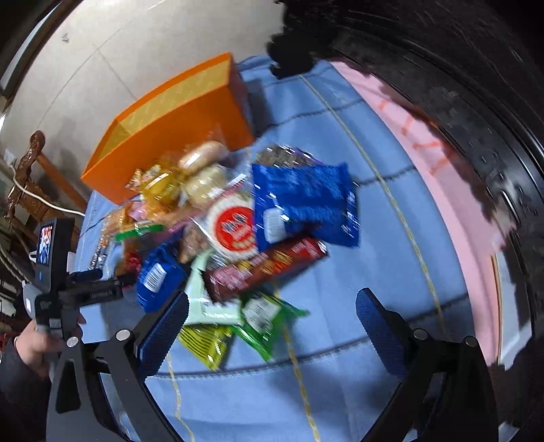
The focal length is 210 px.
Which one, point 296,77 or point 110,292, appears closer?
point 110,292

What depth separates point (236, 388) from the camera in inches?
6.75

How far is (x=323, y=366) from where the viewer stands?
0.16 m

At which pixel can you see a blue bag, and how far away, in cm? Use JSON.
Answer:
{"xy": [306, 203], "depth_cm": 18.9}

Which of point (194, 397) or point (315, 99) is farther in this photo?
point (315, 99)

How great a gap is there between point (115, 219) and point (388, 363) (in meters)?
0.37

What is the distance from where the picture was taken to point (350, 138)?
10.43 inches

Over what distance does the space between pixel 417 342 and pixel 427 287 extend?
0.471 ft

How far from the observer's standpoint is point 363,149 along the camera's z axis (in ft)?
0.82

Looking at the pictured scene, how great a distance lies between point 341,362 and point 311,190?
0.17 meters

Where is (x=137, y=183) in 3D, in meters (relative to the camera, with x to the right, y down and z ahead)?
(-0.226, -0.079, 0.296)

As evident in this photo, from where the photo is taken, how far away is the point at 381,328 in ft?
0.25

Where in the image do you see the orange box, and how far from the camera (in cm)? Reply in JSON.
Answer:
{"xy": [169, 133], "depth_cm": 25.3}

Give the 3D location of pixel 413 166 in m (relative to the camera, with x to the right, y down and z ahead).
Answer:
(0.182, -0.082, 0.218)

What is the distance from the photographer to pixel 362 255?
0.648ft

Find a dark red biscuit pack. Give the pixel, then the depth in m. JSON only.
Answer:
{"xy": [268, 265], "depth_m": 0.186}

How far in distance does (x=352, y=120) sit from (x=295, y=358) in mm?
327

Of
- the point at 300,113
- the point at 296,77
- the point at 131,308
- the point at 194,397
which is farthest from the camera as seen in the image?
the point at 296,77

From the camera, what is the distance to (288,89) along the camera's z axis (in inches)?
14.38

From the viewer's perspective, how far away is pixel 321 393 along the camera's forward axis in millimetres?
149
